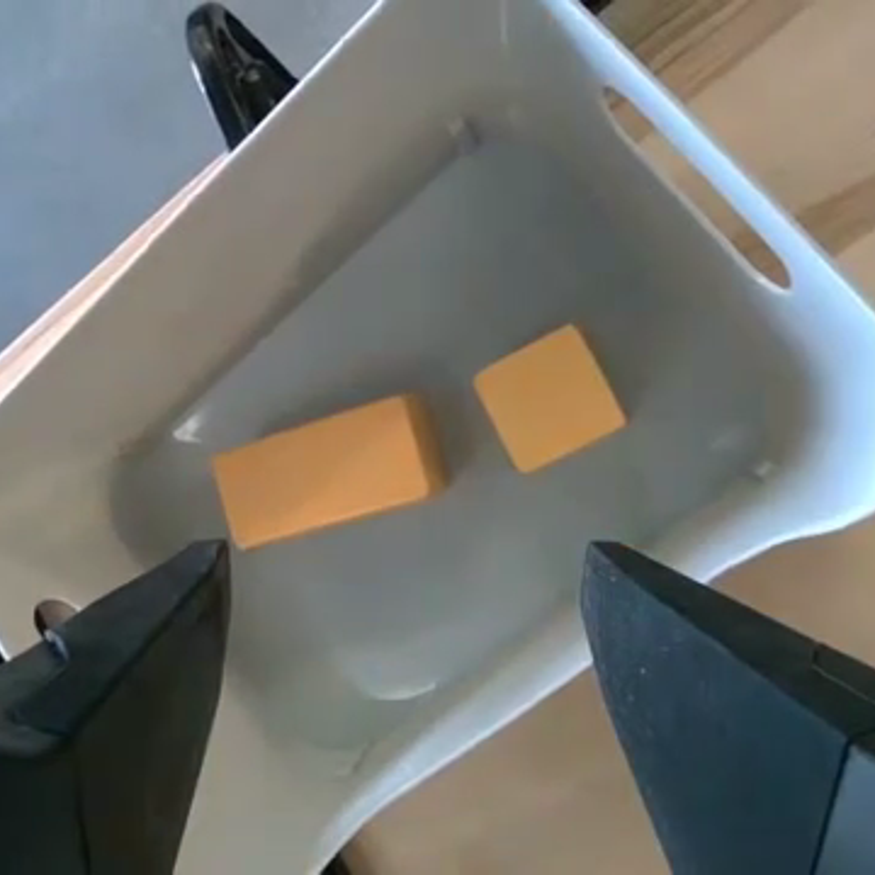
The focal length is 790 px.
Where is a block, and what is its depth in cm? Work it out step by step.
Pixel: (545, 392)
Opposite edges: (497, 427), (602, 371)
Span in pixels = sqrt((602 - 497)**2 + (427 - 371)**2) = 119 px
Actual span ~ 3.0 cm
Distance = focal length * actual span / span in pixels = 790 * 3.0 / 119 = 19.9 cm
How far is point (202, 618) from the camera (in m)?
0.088
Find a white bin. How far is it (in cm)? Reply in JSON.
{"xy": [436, 215], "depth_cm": 24.0}
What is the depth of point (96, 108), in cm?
129.4
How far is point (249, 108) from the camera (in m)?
0.226
